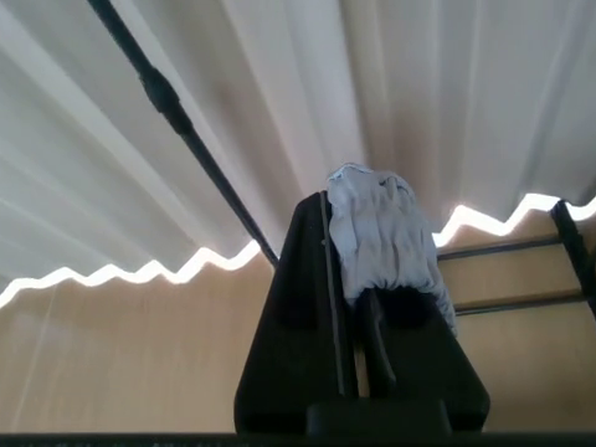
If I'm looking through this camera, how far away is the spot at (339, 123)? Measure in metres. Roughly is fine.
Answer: The depth is 0.69 m.
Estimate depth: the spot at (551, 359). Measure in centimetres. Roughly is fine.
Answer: Close to 94 cm.
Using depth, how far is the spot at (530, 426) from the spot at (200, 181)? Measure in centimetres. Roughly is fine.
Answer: They're about 93 cm apart.
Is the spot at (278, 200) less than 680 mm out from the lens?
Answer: Nope.
